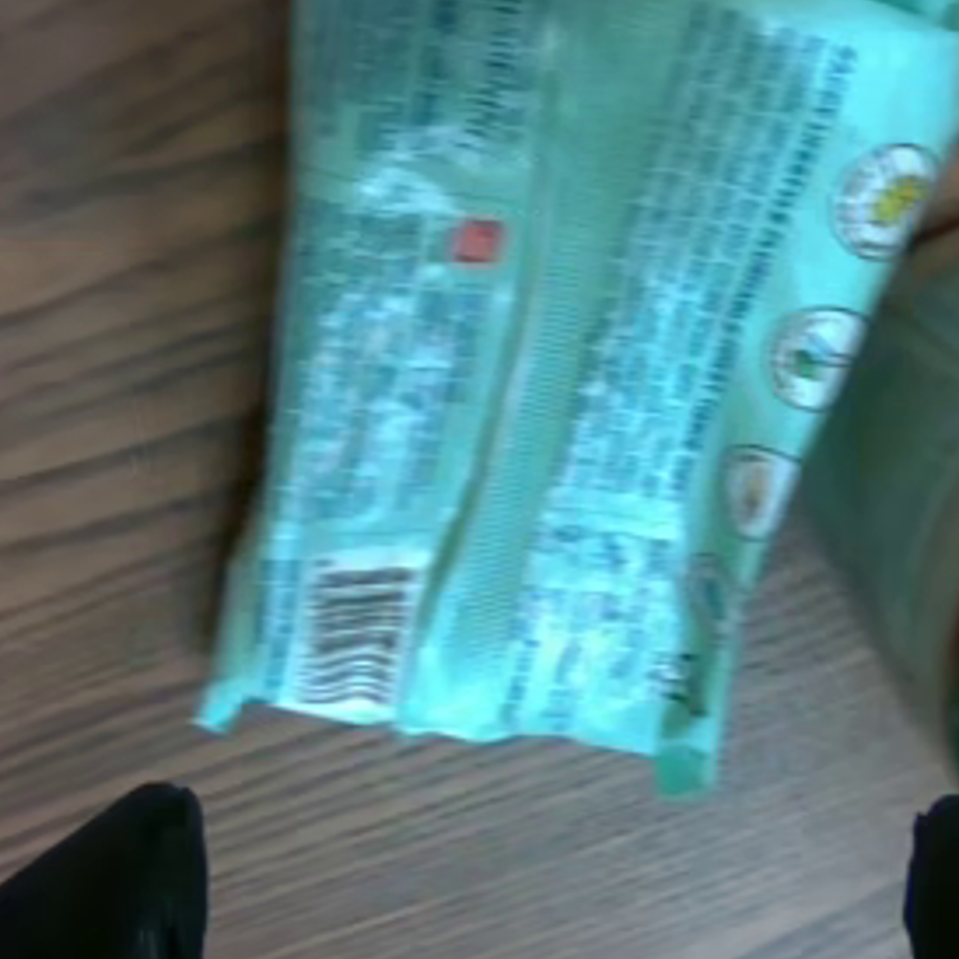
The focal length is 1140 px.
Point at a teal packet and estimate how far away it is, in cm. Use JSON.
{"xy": [628, 124], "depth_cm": 11.8}
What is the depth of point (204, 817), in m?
0.182
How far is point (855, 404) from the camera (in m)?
0.142
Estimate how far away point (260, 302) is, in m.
0.150
